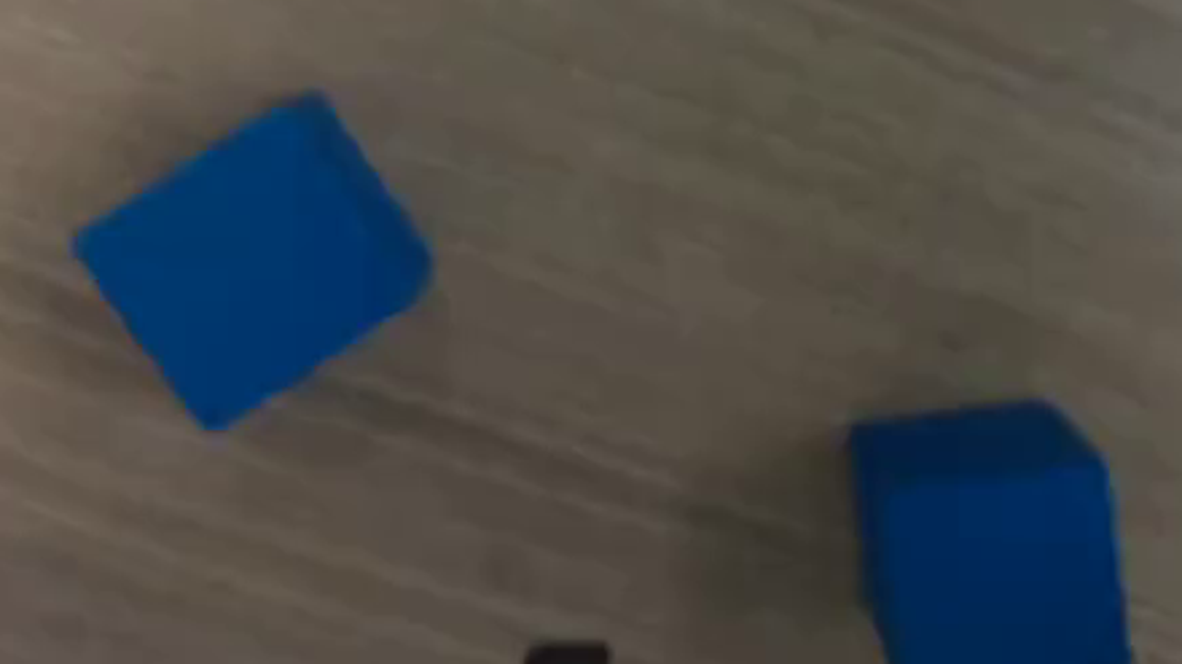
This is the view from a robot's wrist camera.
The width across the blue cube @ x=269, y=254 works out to 31 mm.
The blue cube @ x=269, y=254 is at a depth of 170 mm.
